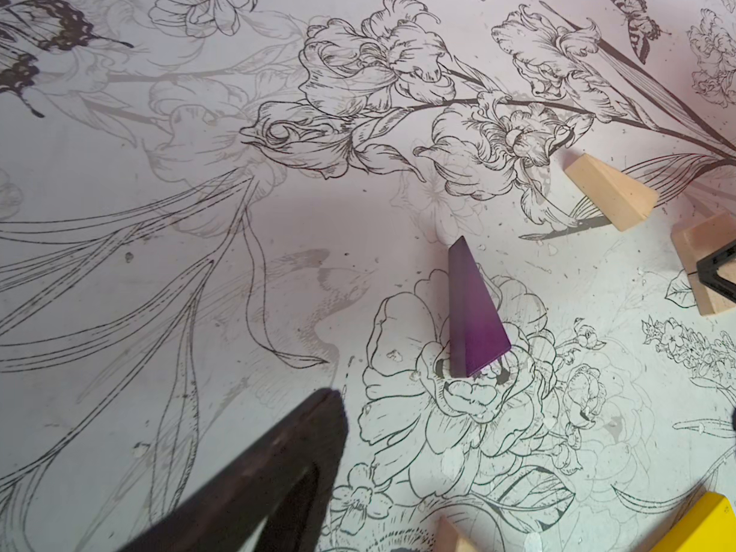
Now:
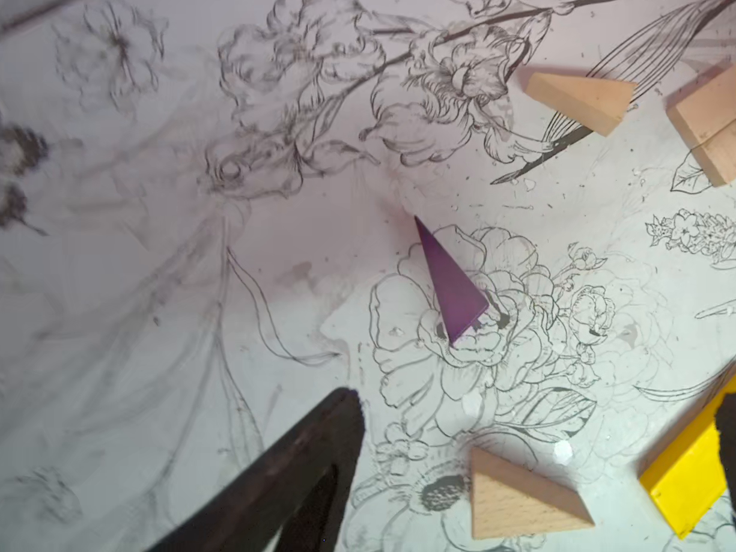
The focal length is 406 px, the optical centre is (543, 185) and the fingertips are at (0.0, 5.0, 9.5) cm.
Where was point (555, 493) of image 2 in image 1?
out of view
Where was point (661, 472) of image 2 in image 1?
out of view
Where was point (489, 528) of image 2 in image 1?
out of view
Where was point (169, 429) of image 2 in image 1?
[82, 397]
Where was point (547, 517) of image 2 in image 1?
out of view
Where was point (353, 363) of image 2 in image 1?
[338, 377]
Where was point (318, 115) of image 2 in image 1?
[381, 118]
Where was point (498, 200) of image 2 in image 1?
[522, 255]
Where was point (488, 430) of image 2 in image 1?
[461, 500]
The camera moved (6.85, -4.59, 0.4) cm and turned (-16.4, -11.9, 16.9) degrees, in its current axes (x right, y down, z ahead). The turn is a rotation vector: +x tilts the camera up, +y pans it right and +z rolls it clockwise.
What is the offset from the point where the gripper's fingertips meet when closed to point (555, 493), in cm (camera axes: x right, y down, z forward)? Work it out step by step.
Same point in image 1: out of view, so can't triangulate
Depth by eye ≈ 21.0 cm
Right of the camera ≈ 0.6 cm
Down from the camera ≈ 15.0 cm
Offset = (right, down, depth) - fingertips = (0.6, 15.0, 21.0) - (0.0, 5.0, 9.5) = (0.6, 10.0, 11.5) cm
Would the fingertips close on that exact spot? no
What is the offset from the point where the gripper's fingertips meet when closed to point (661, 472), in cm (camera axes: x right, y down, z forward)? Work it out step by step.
Same point in image 1: out of view, so can't triangulate
Depth by eye ≈ 22.2 cm
Right of the camera ≈ 6.5 cm
Down from the camera ≈ 14.8 cm
Offset = (right, down, depth) - fingertips = (6.5, 14.8, 22.2) - (0.0, 5.0, 9.5) = (6.5, 9.8, 12.7) cm
Would the fingertips close on that exact spot? no
